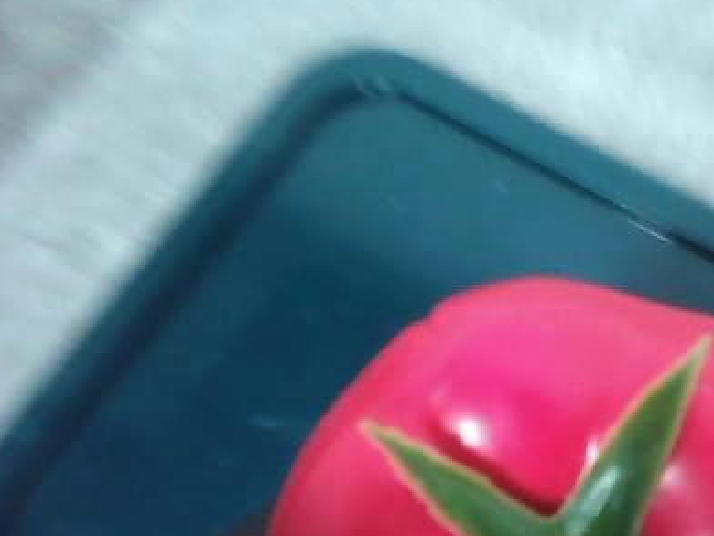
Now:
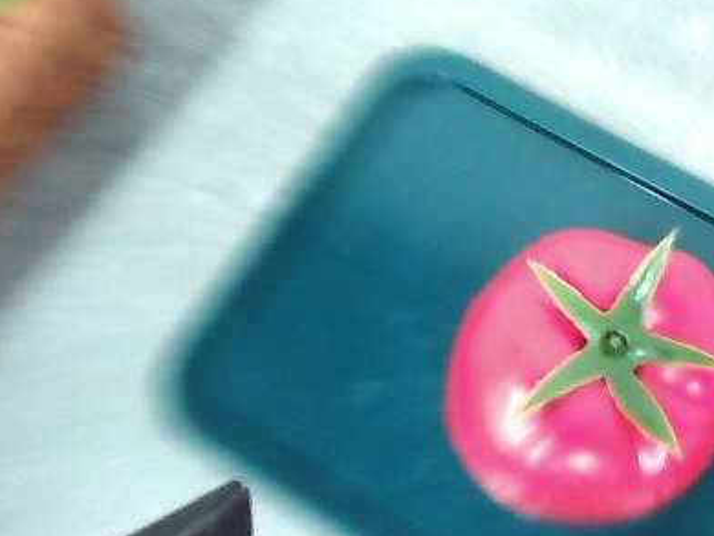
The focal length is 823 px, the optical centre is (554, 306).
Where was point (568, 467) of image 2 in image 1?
out of view
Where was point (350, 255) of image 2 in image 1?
[241, 334]
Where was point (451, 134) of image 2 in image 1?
[393, 162]
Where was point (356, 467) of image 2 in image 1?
out of view
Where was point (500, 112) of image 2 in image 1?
[463, 132]
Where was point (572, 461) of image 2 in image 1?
out of view
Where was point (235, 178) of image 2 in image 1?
[90, 225]
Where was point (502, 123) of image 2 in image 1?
[465, 147]
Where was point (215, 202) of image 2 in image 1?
[60, 258]
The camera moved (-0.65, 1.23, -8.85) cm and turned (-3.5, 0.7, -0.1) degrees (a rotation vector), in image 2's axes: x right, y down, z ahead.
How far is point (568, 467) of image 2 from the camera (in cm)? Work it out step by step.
Same point in image 1: out of view, so can't triangulate
Depth by eye ~ 20.2 cm
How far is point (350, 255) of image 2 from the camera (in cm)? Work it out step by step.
Same point in image 1: (241, 334)
Lens distortion: small
With the camera's turn undone = (241, 334) rotated by (3.5, -0.7, 0.1) degrees = (229, 283)
Disparity in x = 229 - 350 = -121 px
Pixels from centre = 229 - 554 = -325 px
Depth = (focal length * move right - pixels from centre * move ahead) / disparity = (823 * (-0.65) - (-325) * (-8.85)) / (-121) = (-534.95 - 2876.25) / (-121) = -3411.2 / (-121) = 28.2 cm
